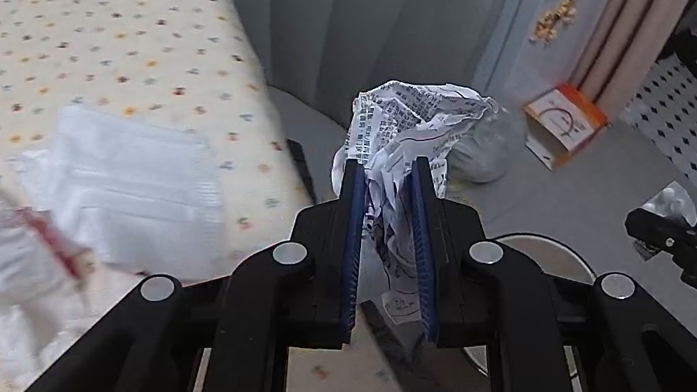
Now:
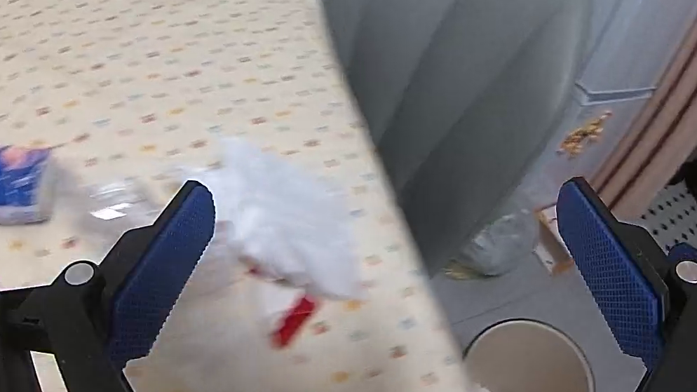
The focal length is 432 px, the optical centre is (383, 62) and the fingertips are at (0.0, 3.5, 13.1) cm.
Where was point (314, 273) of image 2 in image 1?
[150, 255]
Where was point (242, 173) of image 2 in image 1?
[70, 149]
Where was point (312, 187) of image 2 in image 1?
[166, 145]
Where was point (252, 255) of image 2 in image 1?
[83, 244]
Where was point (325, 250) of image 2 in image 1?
[171, 223]
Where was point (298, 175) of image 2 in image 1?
[150, 134]
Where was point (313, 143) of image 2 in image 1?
[183, 90]
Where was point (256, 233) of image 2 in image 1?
[80, 218]
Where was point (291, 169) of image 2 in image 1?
[140, 129]
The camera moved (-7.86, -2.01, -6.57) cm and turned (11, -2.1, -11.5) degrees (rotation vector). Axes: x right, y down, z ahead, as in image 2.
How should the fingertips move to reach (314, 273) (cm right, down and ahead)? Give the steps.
In image 1: (150, 255)
Lens distortion: too large to triangulate
Depth by eye ~ 22.6 cm
Right of the camera ~ -4.0 cm
Down from the camera ~ 12.2 cm
Offset = (right, down, depth) - fingertips = (-4.0, 12.2, 22.6) - (0.0, 3.5, 13.1) = (-4.0, 8.7, 9.5) cm
Between the fingers? no
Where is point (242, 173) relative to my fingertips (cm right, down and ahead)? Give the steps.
In image 1: (70, 149)
Lens distortion: too large to triangulate
Depth by eye ~ 23.7 cm
Right of the camera ~ -8.2 cm
Down from the camera ~ 6.5 cm
Offset = (right, down, depth) - fingertips = (-8.2, 6.5, 23.7) - (0.0, 3.5, 13.1) = (-8.2, 3.0, 10.6) cm
Between the fingers? no
